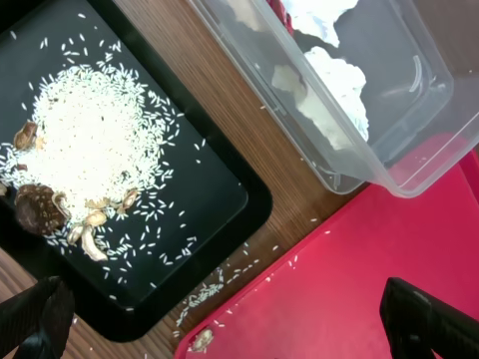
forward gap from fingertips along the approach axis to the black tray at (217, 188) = 0.208 m
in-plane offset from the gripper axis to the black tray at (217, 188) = 0.009 m to the left, 0.074 m down
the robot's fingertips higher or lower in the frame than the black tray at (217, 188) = lower
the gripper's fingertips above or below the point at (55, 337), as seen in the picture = above
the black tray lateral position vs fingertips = 0.009 m to the left
